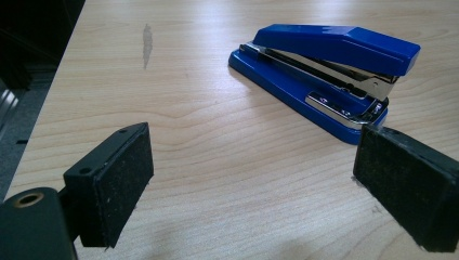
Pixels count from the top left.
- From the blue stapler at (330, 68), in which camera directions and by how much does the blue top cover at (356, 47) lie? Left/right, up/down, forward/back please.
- Right: 6 mm, then up: 7 mm, then back: 25 mm.
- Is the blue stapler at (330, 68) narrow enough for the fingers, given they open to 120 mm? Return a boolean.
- True
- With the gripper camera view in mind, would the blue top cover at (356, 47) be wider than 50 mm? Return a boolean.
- False
